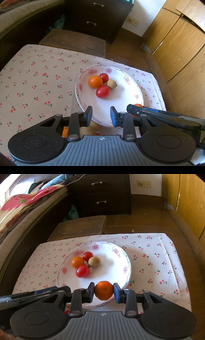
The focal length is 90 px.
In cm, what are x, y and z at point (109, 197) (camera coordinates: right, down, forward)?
(5.9, -59.4, 71.7)

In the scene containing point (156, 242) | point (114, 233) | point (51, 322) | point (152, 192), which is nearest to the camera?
point (51, 322)

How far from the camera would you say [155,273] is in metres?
0.212

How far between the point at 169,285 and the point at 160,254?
93mm

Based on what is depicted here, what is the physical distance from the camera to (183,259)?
0.483 metres

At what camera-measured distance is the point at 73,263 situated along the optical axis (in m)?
0.246

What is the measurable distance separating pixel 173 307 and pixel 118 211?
954 millimetres

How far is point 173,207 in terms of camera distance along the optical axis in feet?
2.156

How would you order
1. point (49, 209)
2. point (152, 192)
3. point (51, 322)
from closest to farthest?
point (51, 322), point (49, 209), point (152, 192)

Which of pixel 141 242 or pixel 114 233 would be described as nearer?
pixel 141 242

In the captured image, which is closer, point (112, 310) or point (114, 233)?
point (112, 310)

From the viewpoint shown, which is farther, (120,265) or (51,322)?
(120,265)

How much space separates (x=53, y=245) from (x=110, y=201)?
68.8cm

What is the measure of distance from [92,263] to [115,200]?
77.6 cm

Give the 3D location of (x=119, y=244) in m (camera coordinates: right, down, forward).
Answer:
(0.052, -0.058, 0.289)

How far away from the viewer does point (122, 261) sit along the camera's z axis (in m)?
0.228

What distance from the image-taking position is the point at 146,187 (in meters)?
0.817

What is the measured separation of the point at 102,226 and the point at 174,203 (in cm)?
86.2

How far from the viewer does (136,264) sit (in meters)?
0.239

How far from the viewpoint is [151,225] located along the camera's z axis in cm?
71.4

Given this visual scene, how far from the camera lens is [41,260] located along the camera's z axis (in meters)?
0.331

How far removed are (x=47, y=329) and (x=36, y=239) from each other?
22.14 inches

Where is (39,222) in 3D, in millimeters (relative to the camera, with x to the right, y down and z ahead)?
(-384, -242, 443)
